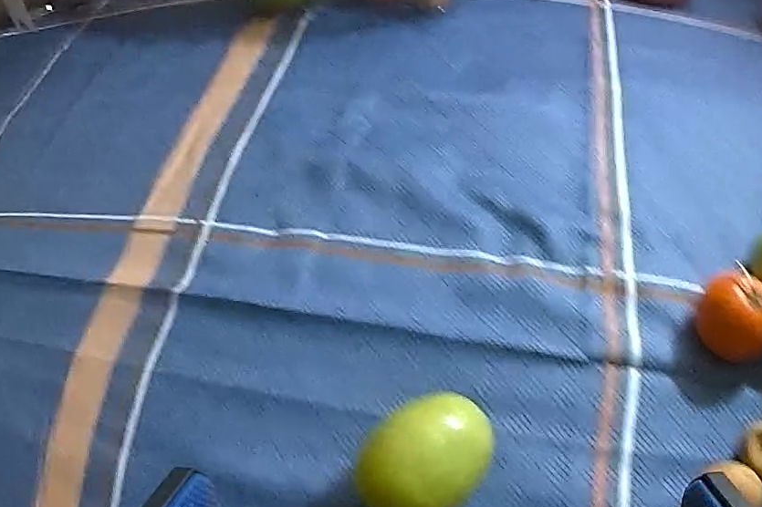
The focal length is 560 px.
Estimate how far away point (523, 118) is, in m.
0.281
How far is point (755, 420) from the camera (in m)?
0.200
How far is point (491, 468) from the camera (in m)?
0.198
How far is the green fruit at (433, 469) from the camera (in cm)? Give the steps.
Real size ≈ 3.8 cm
Opposite edges: (383, 418), (466, 502)
Size in pixels = sqrt((466 - 383)^2 + (502 - 418)^2) = 118 px
Depth = focal length * real size / size in pixels = 560 * 3.8 / 118 = 18.0 cm
